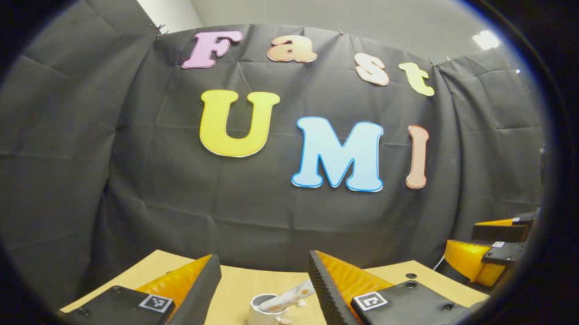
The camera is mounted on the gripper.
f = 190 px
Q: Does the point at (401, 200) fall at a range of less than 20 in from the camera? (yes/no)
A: no
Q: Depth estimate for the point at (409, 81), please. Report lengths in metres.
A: roughly 0.951 m
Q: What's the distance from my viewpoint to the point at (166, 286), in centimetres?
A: roughly 7.1 cm
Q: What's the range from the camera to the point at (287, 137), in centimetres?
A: roughly 79.9 cm
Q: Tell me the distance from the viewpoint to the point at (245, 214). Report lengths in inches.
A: roughly 28.4 in
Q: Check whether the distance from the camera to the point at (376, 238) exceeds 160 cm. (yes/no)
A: no
